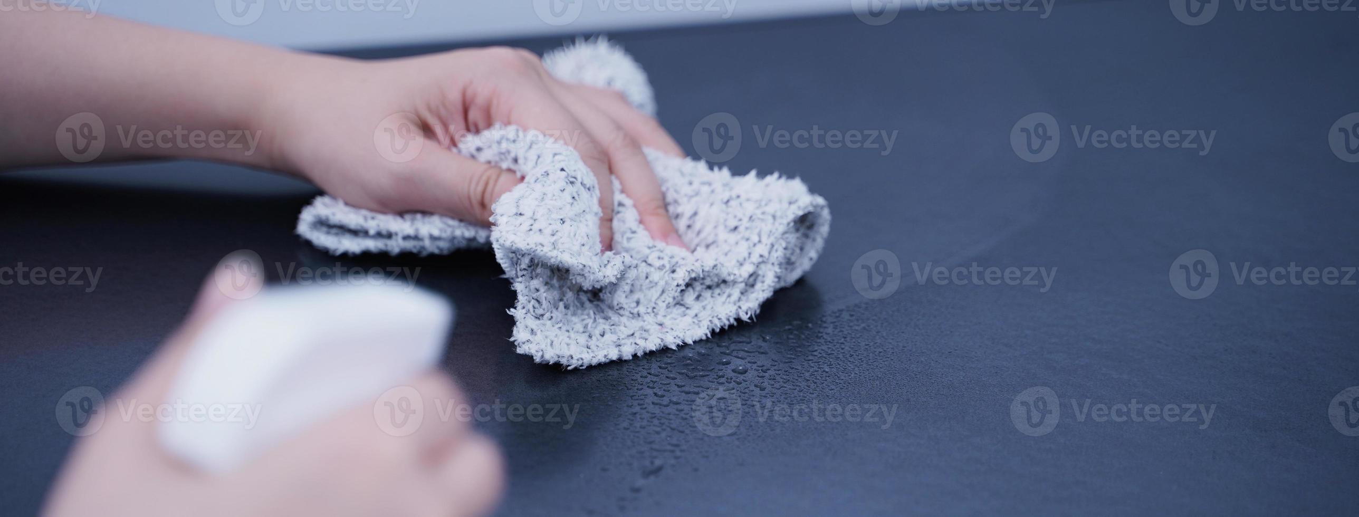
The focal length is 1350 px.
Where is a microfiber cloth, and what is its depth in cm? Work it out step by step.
Pixel: (567, 234)
Edge pixels: (302, 214), (820, 250)
Size in the image = √((820 - 302)² + (250 - 214)²) = 519 px
Real size ≈ 19.0 cm
Depth = focal length · real size / size in the image = 1350 · 19.0 / 519 = 49.4 cm
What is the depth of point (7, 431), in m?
0.428
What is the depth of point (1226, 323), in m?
0.496
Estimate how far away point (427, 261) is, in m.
0.544
